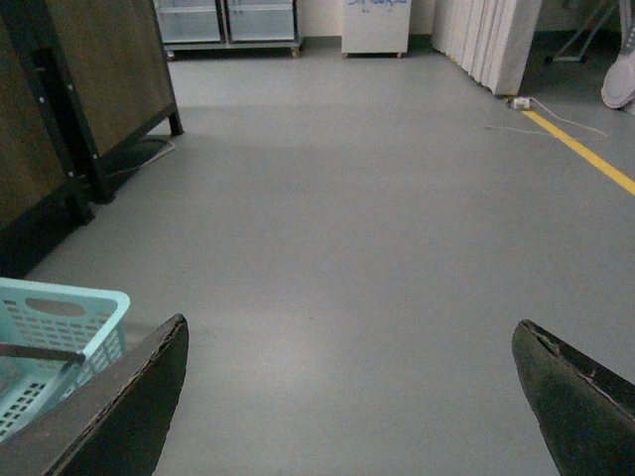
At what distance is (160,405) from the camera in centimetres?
8.4

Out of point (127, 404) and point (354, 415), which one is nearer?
point (127, 404)

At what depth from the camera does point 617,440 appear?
69 mm

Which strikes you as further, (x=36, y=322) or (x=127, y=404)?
(x=36, y=322)

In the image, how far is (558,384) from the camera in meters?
0.082

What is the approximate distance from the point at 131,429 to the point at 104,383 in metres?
0.010

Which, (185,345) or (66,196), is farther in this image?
(66,196)

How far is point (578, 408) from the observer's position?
77 millimetres

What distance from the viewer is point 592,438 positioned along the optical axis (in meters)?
0.074

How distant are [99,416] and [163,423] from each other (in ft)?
0.075

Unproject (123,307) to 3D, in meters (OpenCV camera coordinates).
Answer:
(-0.294, 0.099, 0.594)

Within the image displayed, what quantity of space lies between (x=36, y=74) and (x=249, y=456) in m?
1.035

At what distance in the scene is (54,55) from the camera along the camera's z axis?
1.012 meters

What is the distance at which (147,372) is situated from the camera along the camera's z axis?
77 millimetres

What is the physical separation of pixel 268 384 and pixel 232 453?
0.129 meters

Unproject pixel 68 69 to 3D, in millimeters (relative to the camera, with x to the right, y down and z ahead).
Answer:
(-679, -472, 1066)

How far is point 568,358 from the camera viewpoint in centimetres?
8.1

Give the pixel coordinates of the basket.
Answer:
[59, 311]
